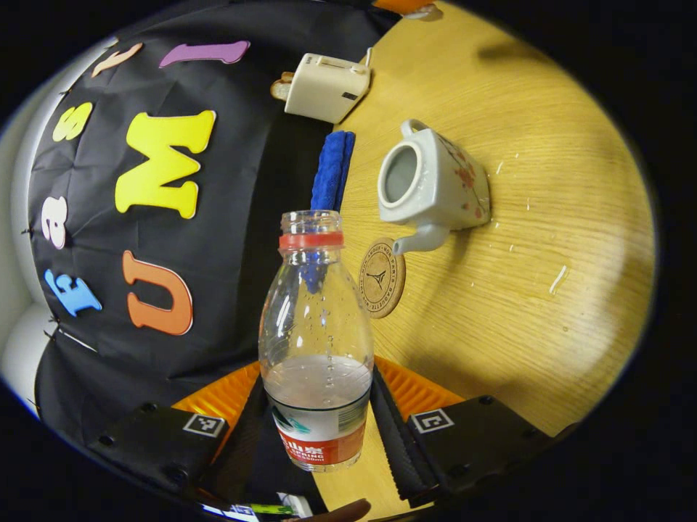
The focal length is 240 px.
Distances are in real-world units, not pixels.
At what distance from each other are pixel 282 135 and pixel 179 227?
1.262 feet

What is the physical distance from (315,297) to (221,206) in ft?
1.766

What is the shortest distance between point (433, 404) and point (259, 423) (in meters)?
0.081

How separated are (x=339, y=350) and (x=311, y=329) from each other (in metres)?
0.016

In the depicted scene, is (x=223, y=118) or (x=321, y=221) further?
(x=223, y=118)

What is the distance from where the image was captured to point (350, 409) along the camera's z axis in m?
0.089

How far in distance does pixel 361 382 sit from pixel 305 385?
1.04 inches

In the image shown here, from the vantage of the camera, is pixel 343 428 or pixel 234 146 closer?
pixel 343 428

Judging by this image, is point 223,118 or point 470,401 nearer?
point 470,401

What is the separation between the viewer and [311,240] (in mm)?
94

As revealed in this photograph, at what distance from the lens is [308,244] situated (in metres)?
0.094

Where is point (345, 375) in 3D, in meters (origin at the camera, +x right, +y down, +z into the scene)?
(0.000, 0.056, 0.089)

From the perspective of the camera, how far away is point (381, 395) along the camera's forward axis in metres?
0.090

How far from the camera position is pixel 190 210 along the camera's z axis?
0.483 m

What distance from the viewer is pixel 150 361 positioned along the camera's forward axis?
510 mm

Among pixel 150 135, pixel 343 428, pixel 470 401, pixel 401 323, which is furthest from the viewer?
pixel 150 135

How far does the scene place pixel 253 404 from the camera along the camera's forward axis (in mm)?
78

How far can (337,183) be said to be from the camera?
1.282ft

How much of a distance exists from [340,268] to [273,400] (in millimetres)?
80

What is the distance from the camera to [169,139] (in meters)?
0.397

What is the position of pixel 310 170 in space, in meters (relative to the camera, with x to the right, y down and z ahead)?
(-0.092, -0.267, 0.551)

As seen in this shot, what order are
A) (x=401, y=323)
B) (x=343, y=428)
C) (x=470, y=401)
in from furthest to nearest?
(x=401, y=323) → (x=343, y=428) → (x=470, y=401)

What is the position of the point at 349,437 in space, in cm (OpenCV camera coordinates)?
(0.5, 11.2, 9.5)
